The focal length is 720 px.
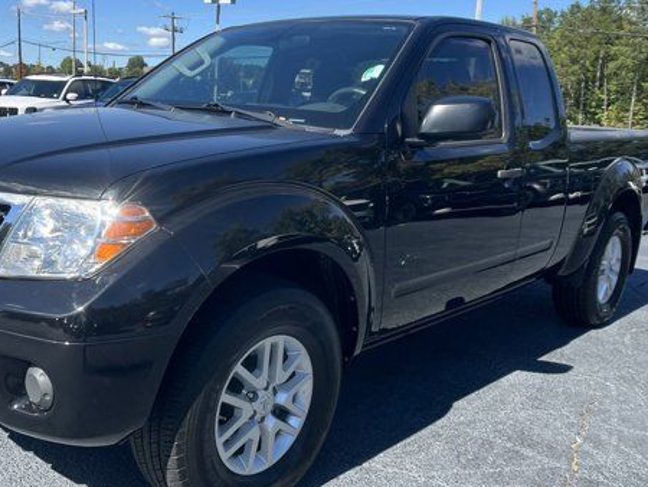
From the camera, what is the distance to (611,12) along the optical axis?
79.5m

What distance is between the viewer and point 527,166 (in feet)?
13.2

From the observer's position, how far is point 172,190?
7.38 ft

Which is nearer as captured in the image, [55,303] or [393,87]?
[55,303]

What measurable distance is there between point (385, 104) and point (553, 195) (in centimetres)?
168

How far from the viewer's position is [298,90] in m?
3.39

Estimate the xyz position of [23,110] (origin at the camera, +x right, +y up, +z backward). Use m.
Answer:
(-5.69, 2.53, -13.25)

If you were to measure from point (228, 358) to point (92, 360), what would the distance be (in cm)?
49

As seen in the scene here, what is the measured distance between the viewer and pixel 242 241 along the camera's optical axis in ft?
7.81

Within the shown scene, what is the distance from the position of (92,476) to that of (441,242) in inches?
71.9

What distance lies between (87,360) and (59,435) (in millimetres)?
287

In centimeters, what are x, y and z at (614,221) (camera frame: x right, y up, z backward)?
(203, 16, -523)

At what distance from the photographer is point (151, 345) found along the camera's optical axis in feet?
7.09

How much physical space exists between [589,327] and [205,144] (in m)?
3.85

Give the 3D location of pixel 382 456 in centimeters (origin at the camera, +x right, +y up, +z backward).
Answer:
(26, -94, -324)

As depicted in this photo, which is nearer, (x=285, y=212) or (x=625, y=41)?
(x=285, y=212)

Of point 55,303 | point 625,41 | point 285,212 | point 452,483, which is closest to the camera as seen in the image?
point 55,303

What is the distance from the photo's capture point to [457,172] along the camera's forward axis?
3.44 meters

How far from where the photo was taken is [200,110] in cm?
340

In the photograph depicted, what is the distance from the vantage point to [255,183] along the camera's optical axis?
2.50 meters

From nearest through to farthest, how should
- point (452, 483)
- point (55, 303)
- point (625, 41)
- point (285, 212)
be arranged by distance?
point (55, 303) → point (285, 212) → point (452, 483) → point (625, 41)

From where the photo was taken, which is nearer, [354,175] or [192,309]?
[192,309]

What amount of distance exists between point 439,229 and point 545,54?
191 cm
